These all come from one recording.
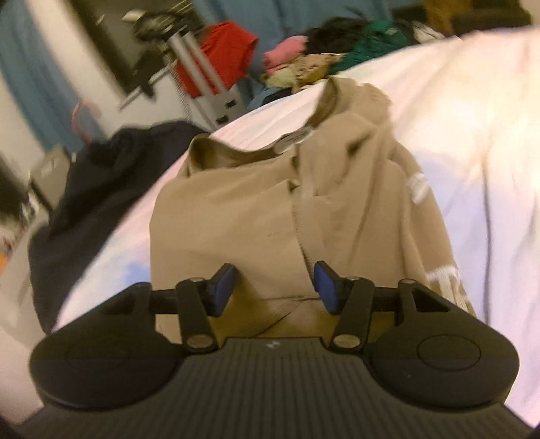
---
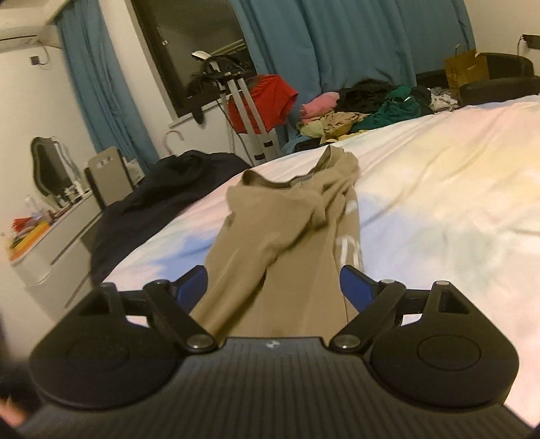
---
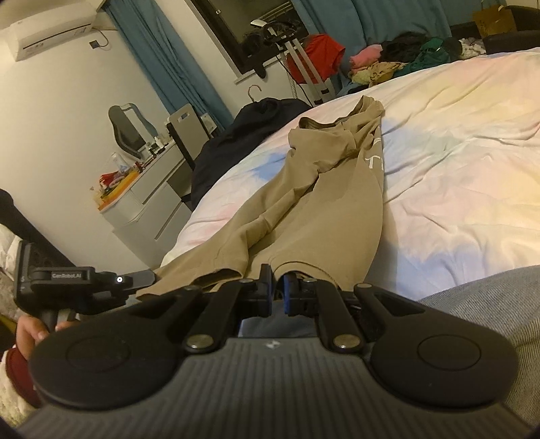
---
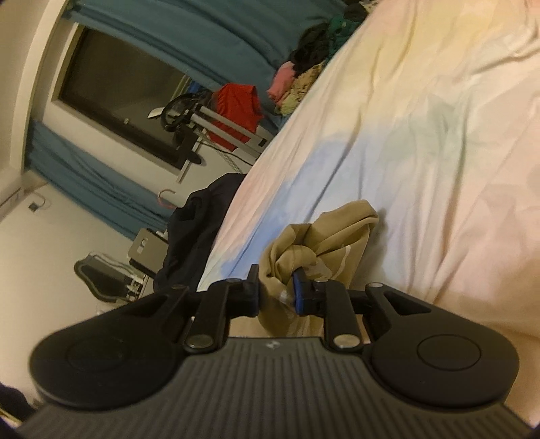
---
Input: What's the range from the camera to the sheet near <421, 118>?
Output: The sheet near <421, 118> sits about 233 millimetres away.
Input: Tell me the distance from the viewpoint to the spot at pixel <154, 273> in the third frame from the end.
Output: 428 millimetres from the camera.
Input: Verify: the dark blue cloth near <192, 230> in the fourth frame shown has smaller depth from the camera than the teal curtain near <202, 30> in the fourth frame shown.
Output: yes
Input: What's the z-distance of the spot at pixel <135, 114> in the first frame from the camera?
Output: Estimated at 1381 millimetres.
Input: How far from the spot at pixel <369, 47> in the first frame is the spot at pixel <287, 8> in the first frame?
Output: Approximately 536 millimetres.
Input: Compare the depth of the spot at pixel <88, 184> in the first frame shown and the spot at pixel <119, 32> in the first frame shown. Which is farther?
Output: I'd go with the spot at pixel <119, 32> in the first frame shown.
